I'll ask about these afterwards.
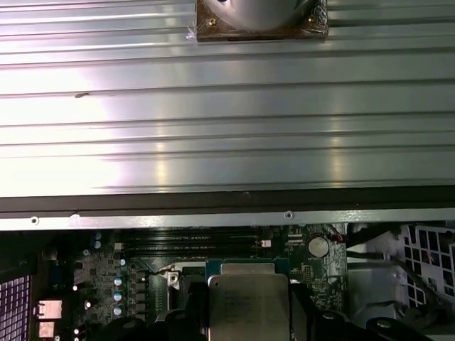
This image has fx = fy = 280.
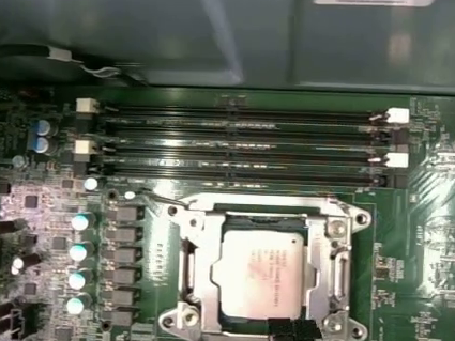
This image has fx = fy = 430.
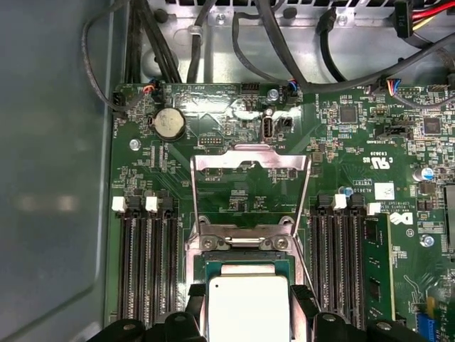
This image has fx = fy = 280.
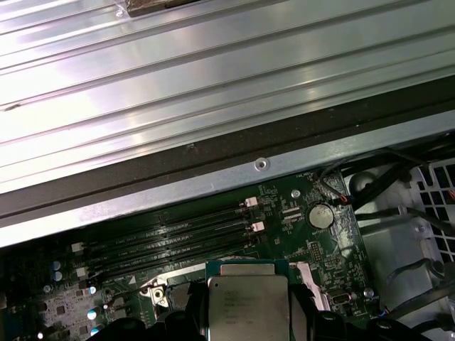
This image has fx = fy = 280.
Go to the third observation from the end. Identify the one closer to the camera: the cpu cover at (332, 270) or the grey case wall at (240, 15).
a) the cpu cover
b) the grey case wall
b
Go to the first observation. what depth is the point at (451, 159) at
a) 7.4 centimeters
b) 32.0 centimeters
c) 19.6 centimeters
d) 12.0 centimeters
b
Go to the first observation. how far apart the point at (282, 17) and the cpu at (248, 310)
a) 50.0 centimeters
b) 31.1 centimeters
b
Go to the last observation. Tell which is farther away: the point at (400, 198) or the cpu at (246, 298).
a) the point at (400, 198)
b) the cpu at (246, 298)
a
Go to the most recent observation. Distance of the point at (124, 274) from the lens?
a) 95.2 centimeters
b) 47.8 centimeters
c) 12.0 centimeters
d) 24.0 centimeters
d
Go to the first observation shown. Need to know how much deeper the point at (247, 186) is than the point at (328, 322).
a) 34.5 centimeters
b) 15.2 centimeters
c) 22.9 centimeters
c
